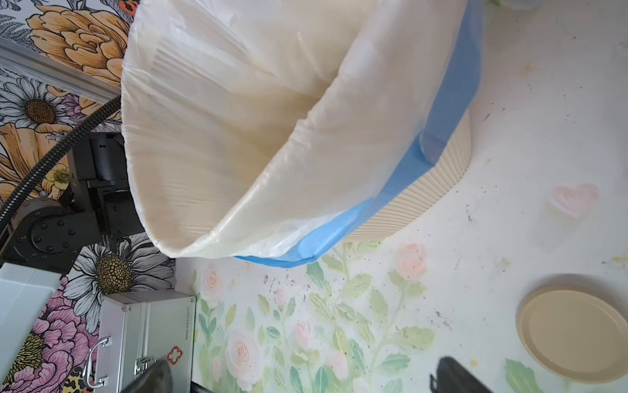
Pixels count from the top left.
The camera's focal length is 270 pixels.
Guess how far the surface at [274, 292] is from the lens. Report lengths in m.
0.495 m
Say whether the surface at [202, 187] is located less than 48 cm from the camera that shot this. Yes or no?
yes
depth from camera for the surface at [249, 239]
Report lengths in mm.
153 mm
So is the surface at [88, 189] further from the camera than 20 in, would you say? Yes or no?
no
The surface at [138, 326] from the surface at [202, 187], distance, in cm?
46.4 cm
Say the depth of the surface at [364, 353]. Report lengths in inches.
15.0 in
